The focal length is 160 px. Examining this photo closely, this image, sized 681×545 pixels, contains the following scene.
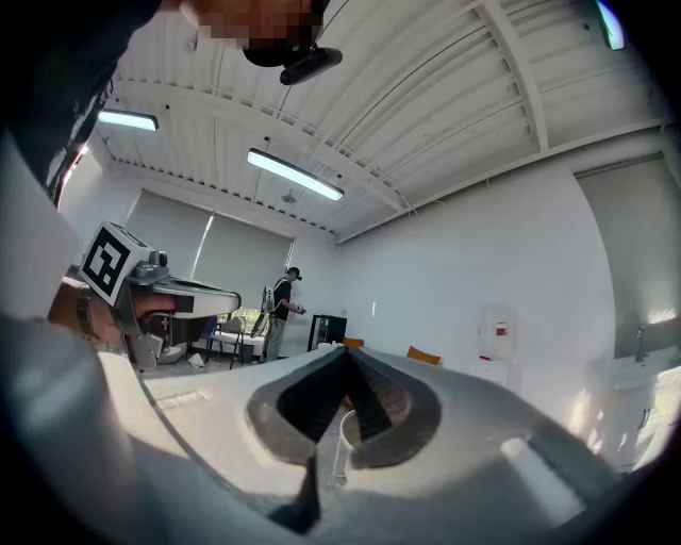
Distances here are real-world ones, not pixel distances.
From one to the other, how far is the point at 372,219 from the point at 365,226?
0.226m

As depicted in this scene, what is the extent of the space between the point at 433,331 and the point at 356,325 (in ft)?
4.871

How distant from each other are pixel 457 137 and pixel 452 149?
6.49 inches

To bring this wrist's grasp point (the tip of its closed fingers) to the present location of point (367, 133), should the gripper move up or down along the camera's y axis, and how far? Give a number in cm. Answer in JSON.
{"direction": "up", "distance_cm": 156.2}

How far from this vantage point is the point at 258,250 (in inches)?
131.40

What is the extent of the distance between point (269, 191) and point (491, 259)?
3520mm

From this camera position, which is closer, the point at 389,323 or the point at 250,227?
the point at 389,323

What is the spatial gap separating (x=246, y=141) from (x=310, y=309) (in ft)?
11.037

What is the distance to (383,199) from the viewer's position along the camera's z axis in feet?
7.453

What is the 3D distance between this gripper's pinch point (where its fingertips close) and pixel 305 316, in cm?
366.1

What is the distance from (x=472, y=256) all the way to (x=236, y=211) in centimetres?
429.2

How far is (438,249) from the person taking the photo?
6.358 feet

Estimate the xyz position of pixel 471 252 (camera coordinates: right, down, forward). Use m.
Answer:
(1.503, -0.166, 1.553)

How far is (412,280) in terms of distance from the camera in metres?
2.180

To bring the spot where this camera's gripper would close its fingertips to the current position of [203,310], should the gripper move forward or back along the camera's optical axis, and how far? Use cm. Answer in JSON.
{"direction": "forward", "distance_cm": 3.7}

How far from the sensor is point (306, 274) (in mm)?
3714

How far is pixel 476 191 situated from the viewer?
1.599 meters

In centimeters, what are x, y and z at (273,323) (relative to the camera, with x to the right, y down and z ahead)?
(-114.6, 93.8, 247.4)

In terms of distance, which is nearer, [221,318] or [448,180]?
[448,180]

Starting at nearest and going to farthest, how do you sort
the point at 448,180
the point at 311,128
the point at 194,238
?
the point at 311,128
the point at 448,180
the point at 194,238

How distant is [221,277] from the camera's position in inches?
112.37

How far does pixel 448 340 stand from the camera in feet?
5.003

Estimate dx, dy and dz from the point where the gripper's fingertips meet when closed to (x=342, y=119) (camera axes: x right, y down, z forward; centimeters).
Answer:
(0.4, -163.3, 124.3)

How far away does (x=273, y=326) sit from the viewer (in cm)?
246.8

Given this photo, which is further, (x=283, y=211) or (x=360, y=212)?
(x=283, y=211)

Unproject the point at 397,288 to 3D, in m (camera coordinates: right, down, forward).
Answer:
(0.844, 0.335, 2.361)

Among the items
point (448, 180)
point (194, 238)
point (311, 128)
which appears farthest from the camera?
point (194, 238)
